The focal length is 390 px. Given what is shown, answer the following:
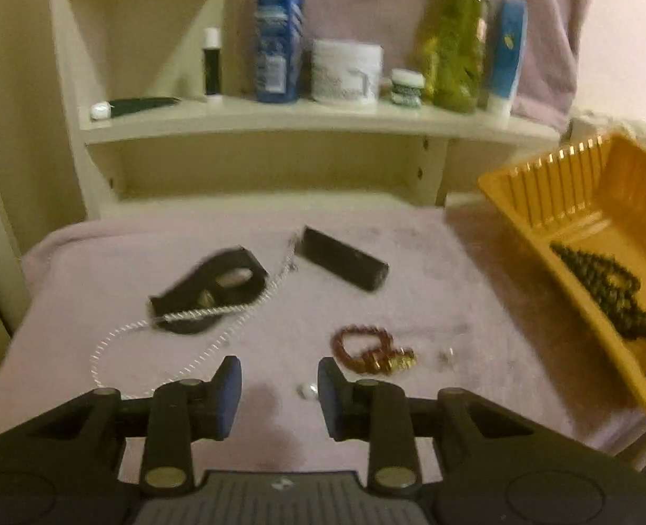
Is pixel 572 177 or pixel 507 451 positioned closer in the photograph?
pixel 507 451

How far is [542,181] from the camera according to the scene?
338mm

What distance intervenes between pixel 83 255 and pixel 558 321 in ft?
1.210

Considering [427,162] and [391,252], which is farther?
[427,162]

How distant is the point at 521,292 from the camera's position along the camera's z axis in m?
0.285

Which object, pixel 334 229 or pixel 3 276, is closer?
pixel 334 229

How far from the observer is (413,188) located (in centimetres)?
41.4

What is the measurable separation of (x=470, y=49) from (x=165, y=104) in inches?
11.10

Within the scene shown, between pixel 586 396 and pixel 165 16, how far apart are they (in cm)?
45.0

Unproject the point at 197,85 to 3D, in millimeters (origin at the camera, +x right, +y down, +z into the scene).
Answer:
(-116, -170, 340)

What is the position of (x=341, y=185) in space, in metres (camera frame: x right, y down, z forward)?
(0.020, -0.080, 0.412)

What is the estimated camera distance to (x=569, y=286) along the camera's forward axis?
0.225 meters

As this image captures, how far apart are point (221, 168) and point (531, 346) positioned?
33.0 centimetres

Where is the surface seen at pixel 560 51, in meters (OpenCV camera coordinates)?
(0.287, -0.246, 0.358)

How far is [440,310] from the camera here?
0.262m

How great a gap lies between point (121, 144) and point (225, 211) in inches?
5.23

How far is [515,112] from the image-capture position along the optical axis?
0.394 metres

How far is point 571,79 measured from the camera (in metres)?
0.381

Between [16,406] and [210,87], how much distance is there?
28.3 cm

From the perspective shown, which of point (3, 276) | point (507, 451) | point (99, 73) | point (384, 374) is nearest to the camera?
point (507, 451)

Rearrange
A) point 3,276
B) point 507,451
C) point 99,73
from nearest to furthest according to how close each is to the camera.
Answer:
1. point 507,451
2. point 99,73
3. point 3,276

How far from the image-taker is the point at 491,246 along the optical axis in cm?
33.2

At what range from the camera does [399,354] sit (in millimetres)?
225
